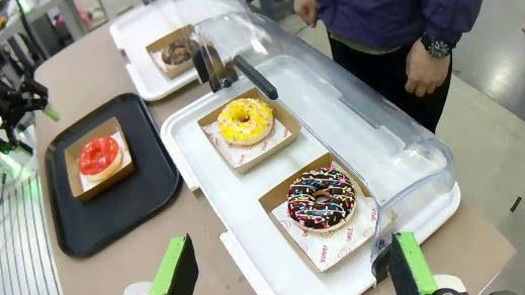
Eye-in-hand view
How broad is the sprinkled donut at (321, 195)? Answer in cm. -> 9.3 centimetres.
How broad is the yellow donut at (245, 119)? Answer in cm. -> 9.5 centimetres.
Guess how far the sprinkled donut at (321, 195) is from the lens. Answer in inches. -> 19.2 inches.
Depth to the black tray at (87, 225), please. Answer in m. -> 0.535 metres.
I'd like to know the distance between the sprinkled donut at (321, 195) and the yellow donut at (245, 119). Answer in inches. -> 8.5 inches.
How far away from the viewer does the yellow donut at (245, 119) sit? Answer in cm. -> 62.6 centimetres.
